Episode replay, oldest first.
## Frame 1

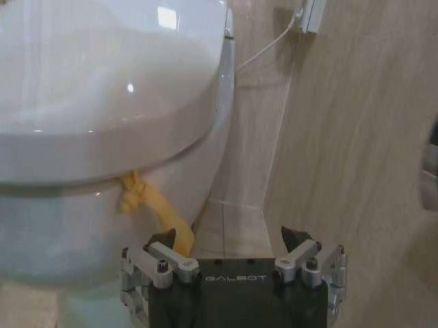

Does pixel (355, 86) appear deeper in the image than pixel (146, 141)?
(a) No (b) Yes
(b)
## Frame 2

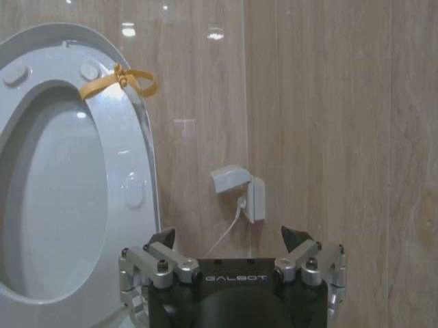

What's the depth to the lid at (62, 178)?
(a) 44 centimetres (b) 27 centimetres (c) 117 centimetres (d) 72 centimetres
(a)
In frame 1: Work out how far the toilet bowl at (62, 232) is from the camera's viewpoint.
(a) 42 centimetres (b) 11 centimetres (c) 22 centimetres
(c)
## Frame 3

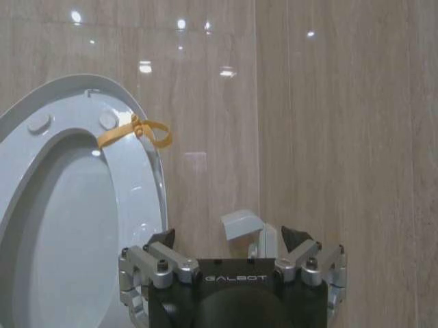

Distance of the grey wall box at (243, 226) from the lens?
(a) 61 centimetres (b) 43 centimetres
(a)
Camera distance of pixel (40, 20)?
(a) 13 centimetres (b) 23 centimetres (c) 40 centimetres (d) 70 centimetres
(d)
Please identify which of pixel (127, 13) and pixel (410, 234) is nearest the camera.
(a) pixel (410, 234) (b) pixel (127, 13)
(a)
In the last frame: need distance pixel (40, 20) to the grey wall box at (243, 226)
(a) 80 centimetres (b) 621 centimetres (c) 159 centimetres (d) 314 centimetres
(a)
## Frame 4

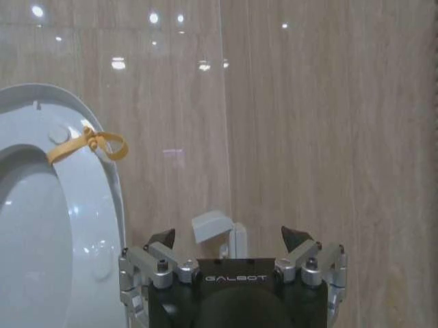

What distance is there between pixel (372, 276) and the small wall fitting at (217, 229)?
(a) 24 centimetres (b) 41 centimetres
(b)
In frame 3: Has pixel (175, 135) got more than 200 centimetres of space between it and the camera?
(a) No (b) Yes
(a)
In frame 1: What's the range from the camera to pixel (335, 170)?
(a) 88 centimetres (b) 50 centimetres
(b)
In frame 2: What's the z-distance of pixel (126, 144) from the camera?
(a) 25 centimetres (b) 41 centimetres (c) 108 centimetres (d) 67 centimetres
(b)
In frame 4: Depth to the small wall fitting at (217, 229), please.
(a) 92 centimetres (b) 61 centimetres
(b)
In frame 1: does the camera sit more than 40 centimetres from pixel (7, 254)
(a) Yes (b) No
(b)
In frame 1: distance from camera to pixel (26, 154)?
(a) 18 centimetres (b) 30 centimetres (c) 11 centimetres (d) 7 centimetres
(a)
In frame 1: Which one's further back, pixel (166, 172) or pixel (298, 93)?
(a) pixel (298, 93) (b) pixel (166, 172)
(a)
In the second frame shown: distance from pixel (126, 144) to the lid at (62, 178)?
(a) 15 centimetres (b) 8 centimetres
(a)
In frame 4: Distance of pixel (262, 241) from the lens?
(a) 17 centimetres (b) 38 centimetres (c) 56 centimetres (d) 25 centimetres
(c)
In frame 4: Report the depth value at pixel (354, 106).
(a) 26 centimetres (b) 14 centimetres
(a)
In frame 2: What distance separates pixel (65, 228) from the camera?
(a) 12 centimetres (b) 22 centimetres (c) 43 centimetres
(c)
